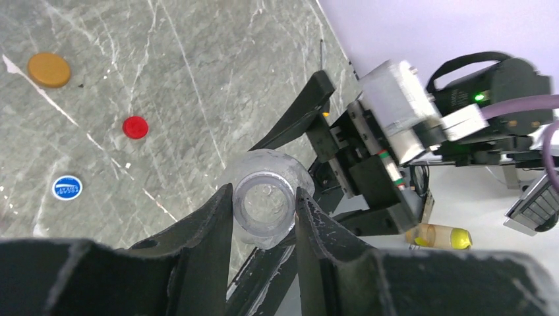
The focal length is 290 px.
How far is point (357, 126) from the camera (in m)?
0.228
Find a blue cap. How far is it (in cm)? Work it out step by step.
Position in the image: (66, 185)
Edge pixels: (66, 175), (66, 200)
Apparent size = 200 - 175 = 25 px
Real size ≈ 2.9 cm
Depth = focal length · real size / apparent size = 290 · 2.9 / 25 = 33.6 cm
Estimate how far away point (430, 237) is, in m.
0.883
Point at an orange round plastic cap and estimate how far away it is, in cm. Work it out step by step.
Position in the image: (49, 70)
Edge pixels: (43, 85), (54, 54)
Apparent size = √((54 - 43)² + (85 - 54)²) = 33 px
Real size ≈ 4.0 cm
Depth = focal length · real size / apparent size = 290 · 4.0 / 33 = 35.2 cm
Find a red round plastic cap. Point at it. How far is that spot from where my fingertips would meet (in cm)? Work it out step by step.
Where the fingertips would meet: at (267, 193), depth ≈ 14.9 cm
Red round plastic cap: at (134, 125), depth ≈ 38.9 cm
Ahead = object depth - fingertip depth = 38.9 - 14.9 = 24.0 cm
Right of the fingertips ≈ -19.2 cm
Down from the fingertips ≈ -6.5 cm
Straight-line distance = √(ahead² + right² + down²) = √(24.0² + (-19.2)² + (-6.5)²) = 31.4 cm
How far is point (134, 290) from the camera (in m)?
0.049
